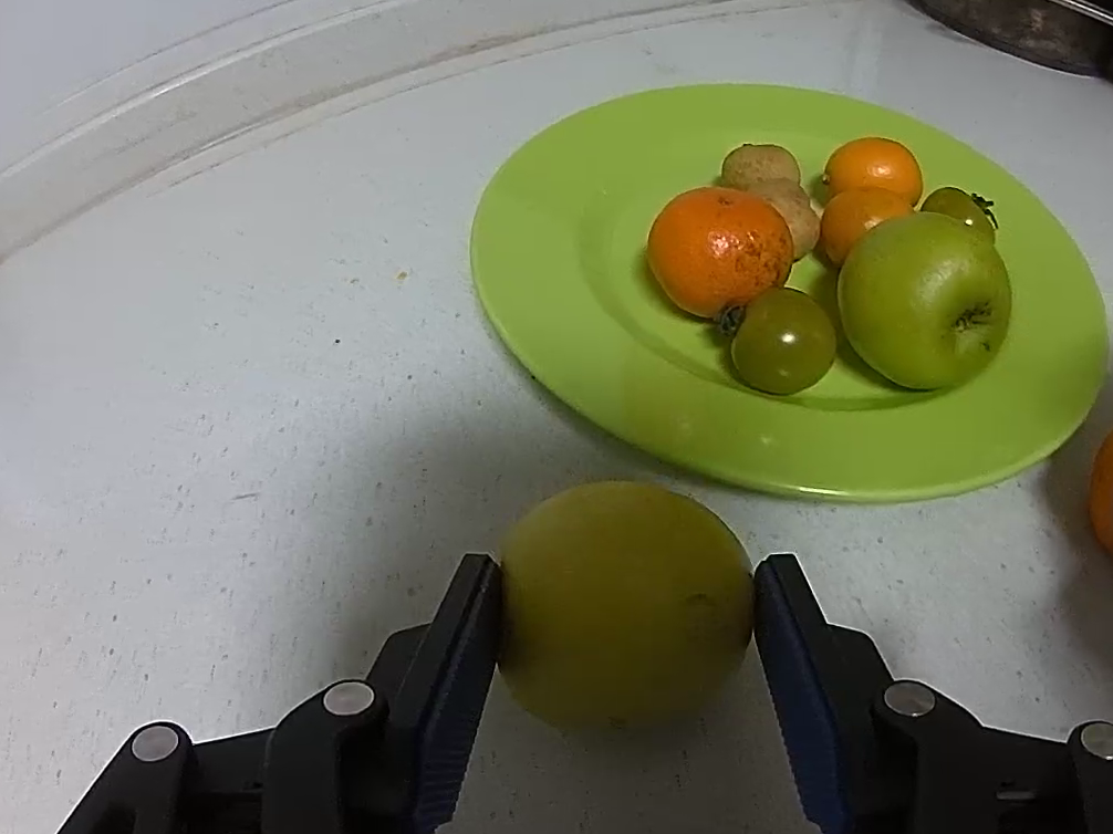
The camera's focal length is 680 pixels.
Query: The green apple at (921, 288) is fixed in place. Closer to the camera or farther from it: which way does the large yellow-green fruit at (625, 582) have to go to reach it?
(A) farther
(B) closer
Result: A
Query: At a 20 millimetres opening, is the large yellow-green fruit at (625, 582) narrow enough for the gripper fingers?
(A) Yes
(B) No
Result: B
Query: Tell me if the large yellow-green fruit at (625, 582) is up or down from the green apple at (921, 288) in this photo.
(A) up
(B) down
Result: B
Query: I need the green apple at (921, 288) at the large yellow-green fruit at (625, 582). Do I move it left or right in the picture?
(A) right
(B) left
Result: B
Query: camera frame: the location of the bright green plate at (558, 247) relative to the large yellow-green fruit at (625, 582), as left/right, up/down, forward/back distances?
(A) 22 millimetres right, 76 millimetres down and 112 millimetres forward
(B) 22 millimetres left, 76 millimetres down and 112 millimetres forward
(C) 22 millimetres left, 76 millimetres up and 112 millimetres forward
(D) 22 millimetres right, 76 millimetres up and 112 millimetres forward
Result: C
